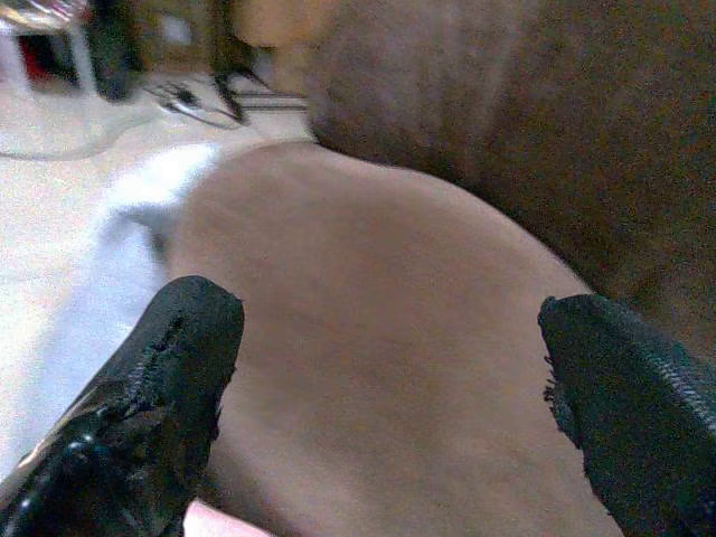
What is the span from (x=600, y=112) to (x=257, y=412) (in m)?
0.557

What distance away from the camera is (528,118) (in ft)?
2.158

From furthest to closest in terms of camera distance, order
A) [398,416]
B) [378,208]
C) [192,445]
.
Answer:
[378,208] → [398,416] → [192,445]

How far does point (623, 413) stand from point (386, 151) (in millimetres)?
722

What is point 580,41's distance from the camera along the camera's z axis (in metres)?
0.620

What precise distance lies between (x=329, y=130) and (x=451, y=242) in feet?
1.024

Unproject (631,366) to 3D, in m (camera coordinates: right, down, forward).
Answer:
(0.044, 0.016, 0.072)

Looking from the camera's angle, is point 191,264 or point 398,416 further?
point 191,264

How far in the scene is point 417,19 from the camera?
68.3 centimetres

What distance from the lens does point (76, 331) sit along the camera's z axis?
1.461ft

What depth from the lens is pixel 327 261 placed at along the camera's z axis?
1.589 ft

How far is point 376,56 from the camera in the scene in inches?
27.27

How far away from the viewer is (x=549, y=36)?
2.114 feet

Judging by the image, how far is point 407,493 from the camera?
13.10 inches

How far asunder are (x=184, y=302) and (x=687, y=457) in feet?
0.264

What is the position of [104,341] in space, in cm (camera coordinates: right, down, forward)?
(-24.0, 7.3, 42.8)

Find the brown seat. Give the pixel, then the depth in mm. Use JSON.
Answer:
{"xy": [382, 337], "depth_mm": 422}

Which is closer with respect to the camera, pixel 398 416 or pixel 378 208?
pixel 398 416
